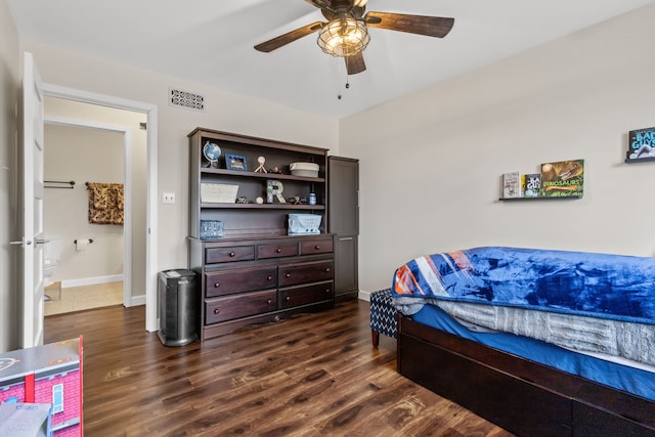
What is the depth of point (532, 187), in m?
2.476
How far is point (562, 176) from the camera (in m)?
2.314
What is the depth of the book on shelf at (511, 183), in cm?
259.4
